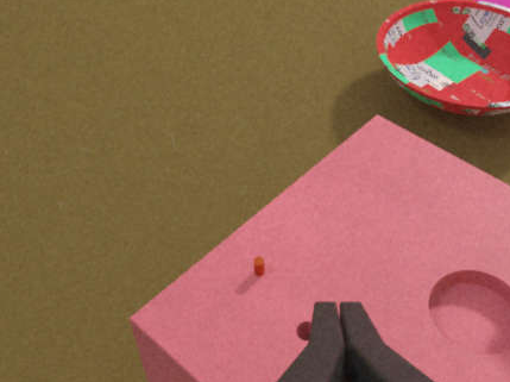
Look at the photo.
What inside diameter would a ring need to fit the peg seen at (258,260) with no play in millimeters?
4

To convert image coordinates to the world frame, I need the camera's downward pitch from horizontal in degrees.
47

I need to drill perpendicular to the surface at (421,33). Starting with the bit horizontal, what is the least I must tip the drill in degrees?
48

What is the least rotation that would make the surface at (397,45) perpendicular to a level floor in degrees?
45

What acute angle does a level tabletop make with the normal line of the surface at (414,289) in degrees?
90

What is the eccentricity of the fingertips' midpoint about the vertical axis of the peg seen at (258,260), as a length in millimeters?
74

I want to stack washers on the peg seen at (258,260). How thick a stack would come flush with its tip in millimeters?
7

